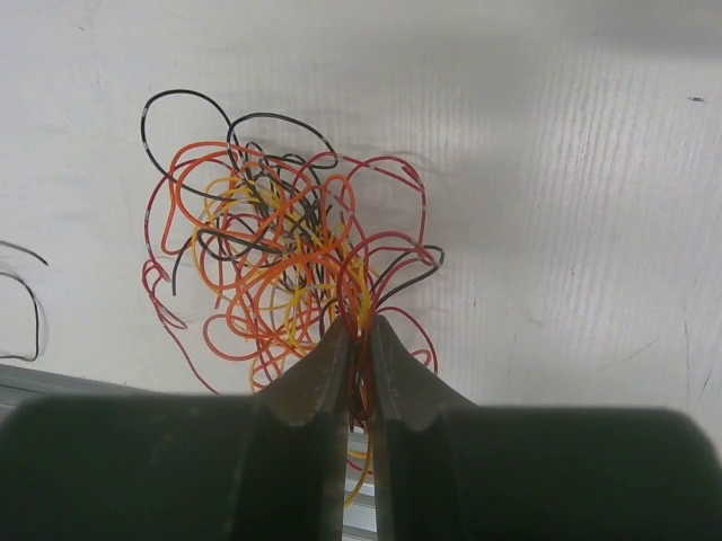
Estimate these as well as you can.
Query: Please tell me the depth of the surface at x=555, y=346 as seen from the camera. [inches]
Result: 8.6
Query: Tell me if the surface at x=698, y=200 is nearer to the camera than 10 in.
Result: yes
Query: What depth does the camera see the surface at x=486, y=426 at? [inches]
Result: 1.4
Query: The surface at x=45, y=50 is less than 20 in from camera, true?
Result: yes
Query: From the camera, how far is the surface at x=168, y=428? [inches]
Result: 1.3
Query: Need to know how much deeper the surface at x=483, y=339 is than the surface at x=472, y=54. [inches]
Result: 1.5
